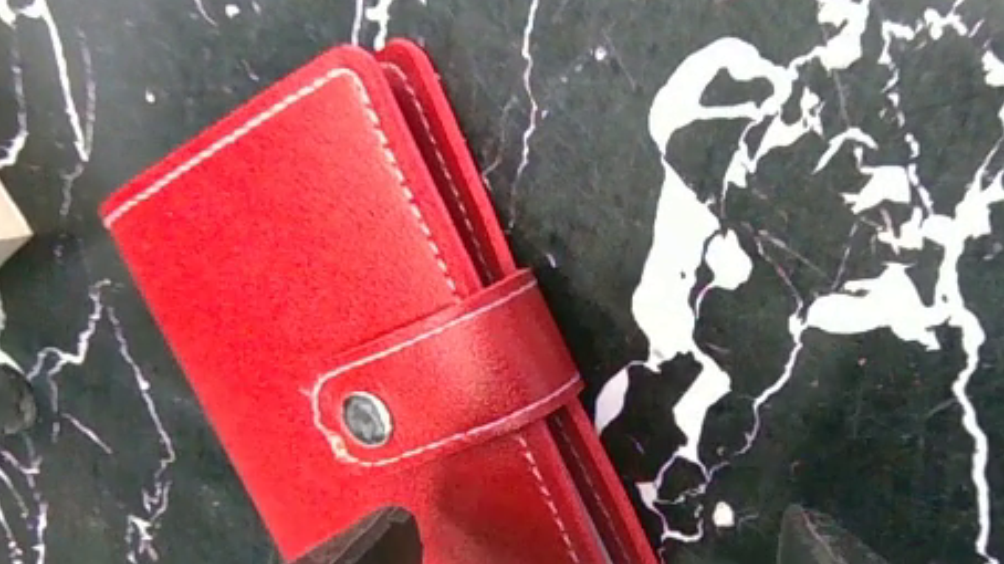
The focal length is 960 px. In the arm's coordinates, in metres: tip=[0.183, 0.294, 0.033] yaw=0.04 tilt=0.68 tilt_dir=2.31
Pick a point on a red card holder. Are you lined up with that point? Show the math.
Red card holder: pixel (350, 315)
Going straight down, the gripper lands at: (632, 493)
Gap right in the picture ≈ -0.042 m
Gap up in the picture ≈ 0.030 m
Picture right, in the arm's axes = (cos(yaw), sin(yaw)) = (cos(0.04), sin(0.04)) = (0.999, 0.040)
Picture up, in the arm's axes = (-sin(yaw), cos(yaw)) = (-0.040, 0.999)
Move = gap right * picture right + gap up * picture up = -0.042 * (0.999, 0.040) + 0.030 * (-0.040, 0.999) = (-0.043, 0.028) m
Target = tip + move = (0.183, 0.294) + (-0.043, 0.028) = (0.140, 0.322) m
Distance to move = sqrt((-0.043)^2 + 0.028^2) = 0.051 m
Lined up (within 0.02 m)? 0.051 >= 0.02, so no
